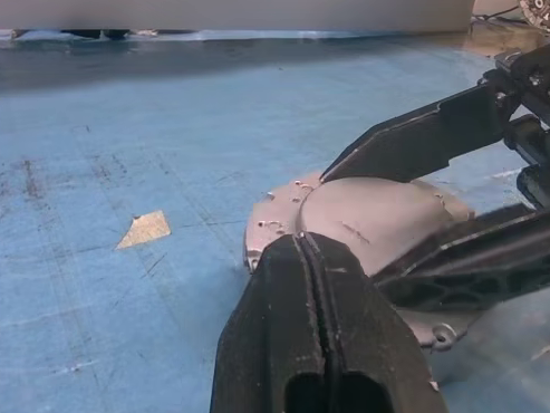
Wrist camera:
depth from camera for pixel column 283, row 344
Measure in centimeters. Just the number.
6.2
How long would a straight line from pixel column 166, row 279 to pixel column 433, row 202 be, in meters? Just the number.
0.113
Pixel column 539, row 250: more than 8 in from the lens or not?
Nope.
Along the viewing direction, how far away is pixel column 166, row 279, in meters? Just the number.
0.191
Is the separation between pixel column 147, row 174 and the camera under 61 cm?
Yep.
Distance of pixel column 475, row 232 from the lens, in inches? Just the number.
4.6
